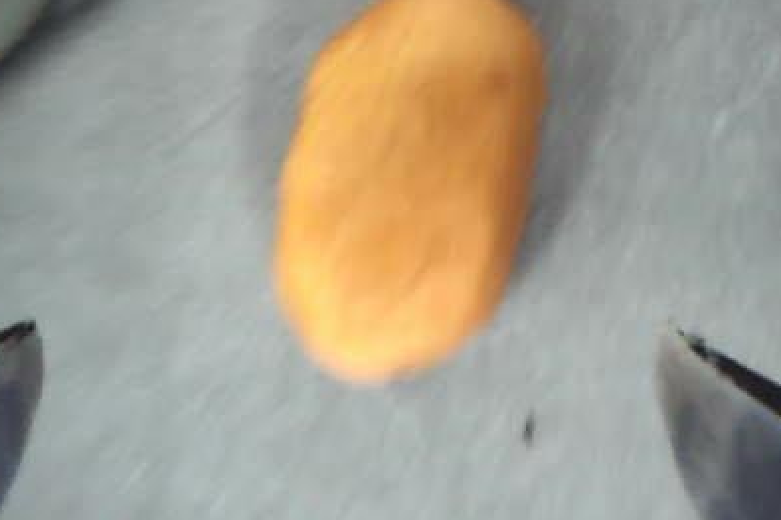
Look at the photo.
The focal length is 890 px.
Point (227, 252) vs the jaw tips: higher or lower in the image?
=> higher
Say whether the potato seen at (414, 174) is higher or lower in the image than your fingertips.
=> higher
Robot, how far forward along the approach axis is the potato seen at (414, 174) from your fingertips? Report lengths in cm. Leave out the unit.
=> 7.4
